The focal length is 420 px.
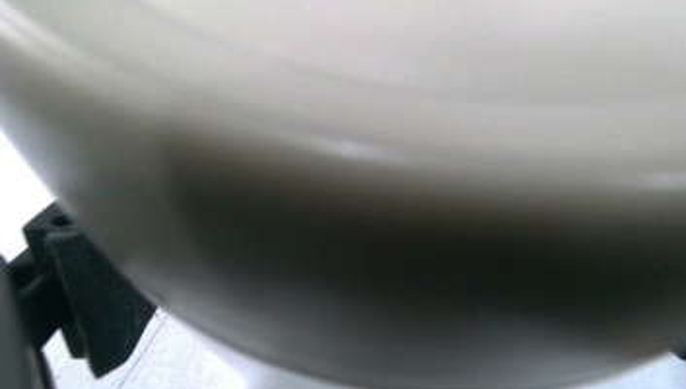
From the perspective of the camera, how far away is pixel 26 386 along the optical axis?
0.165 feet

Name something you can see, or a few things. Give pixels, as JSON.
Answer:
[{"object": "lid", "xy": [376, 158]}]

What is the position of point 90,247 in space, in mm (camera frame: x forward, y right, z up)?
(71, -42, -9)

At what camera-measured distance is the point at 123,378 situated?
0.152 metres

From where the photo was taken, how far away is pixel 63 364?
0.153 metres

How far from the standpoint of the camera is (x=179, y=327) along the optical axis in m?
0.164

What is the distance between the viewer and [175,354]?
158 mm

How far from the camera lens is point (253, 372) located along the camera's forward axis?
0.514 feet

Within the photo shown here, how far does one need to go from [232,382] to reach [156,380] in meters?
0.027

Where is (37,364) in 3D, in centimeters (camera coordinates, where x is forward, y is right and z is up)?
(5.6, -4.0, -2.2)

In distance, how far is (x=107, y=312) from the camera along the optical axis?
74 millimetres

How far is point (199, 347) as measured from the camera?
16.0 centimetres
